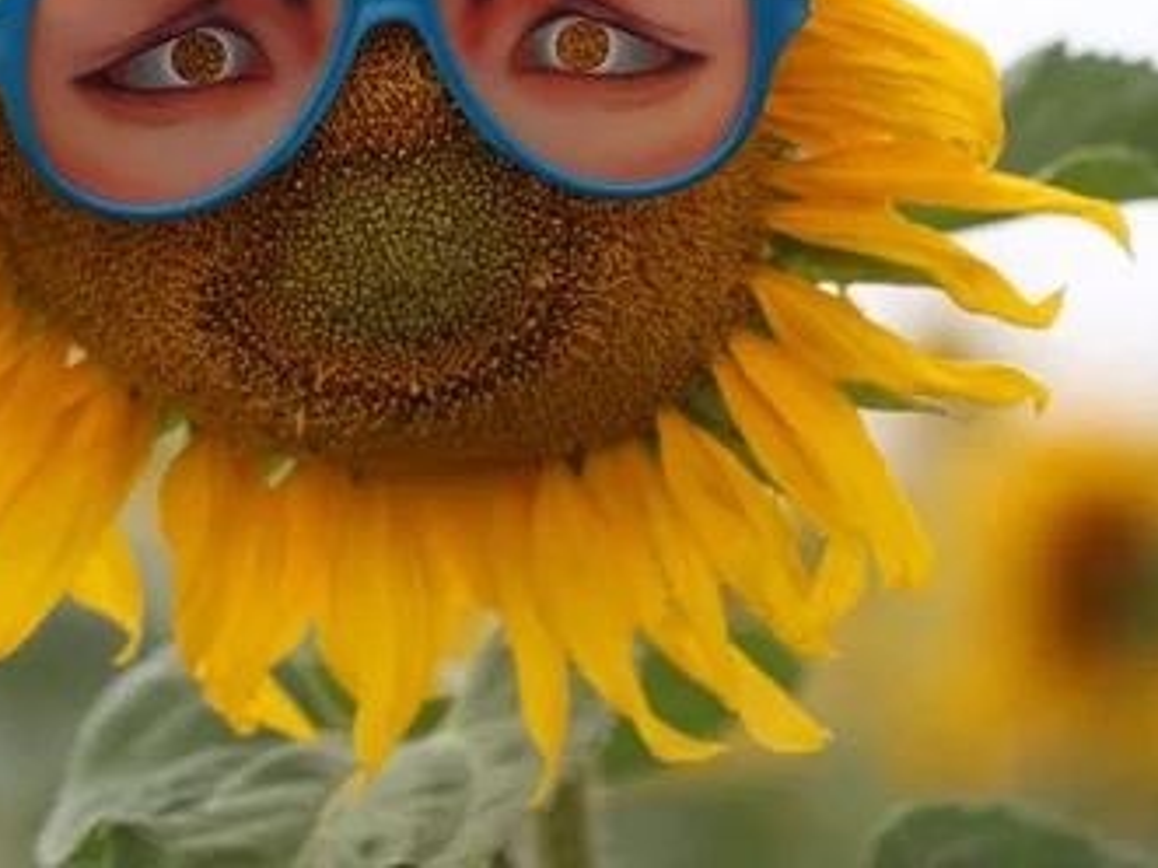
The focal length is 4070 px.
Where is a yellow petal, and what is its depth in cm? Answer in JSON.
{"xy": [939, 183], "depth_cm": 71.1}
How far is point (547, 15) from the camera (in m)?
0.676
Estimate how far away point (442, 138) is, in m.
0.692
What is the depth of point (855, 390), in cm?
72.6
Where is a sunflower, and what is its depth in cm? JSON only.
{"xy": [397, 236], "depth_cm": 69.8}
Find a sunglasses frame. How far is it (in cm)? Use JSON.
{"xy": [376, 8], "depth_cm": 67.5}
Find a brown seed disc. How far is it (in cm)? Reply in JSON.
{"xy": [400, 264], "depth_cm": 69.9}
